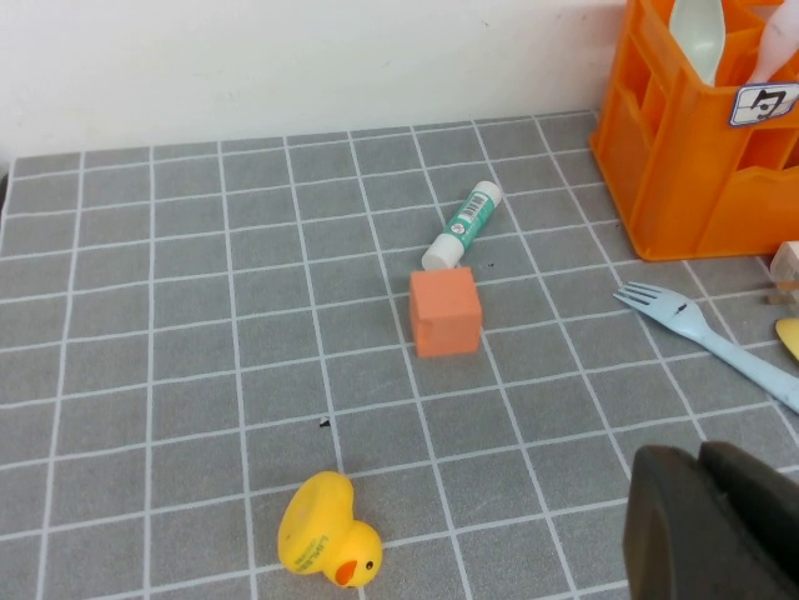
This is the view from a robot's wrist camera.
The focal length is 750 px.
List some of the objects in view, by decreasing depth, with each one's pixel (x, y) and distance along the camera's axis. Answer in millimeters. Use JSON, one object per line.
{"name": "green glue stick", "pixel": [448, 248], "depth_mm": 486}
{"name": "white plastic utensil", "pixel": [671, 309], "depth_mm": 463}
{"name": "yellow plastic object", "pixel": [788, 329], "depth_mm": 459}
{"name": "orange plastic holder", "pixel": [684, 181], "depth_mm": 450}
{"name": "white plastic utensil", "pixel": [698, 26], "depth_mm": 445}
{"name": "white plastic utensil", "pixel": [779, 40], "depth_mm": 436}
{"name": "orange block", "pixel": [446, 308], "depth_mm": 428}
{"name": "yellow plastic object", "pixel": [318, 531], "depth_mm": 337}

